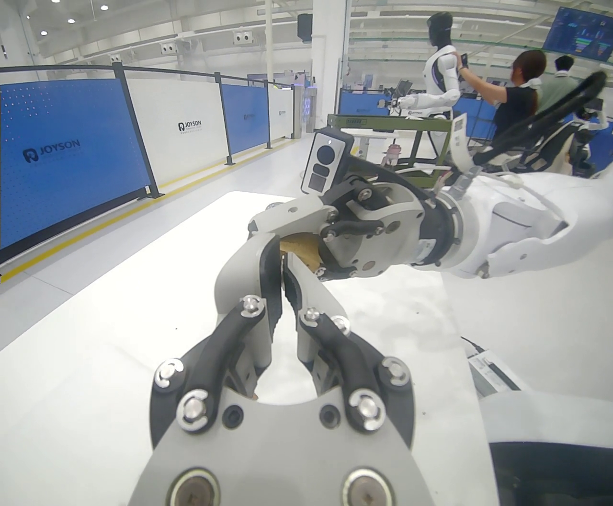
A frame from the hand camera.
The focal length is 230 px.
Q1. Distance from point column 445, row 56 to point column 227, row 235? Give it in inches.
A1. 91.2

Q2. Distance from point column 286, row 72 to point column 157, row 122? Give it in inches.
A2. 137.7

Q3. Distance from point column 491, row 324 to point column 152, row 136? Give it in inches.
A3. 119.1

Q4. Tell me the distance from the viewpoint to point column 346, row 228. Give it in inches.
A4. 5.6

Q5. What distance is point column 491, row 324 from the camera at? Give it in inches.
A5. 42.9

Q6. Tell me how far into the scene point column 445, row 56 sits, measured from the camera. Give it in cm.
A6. 164.9

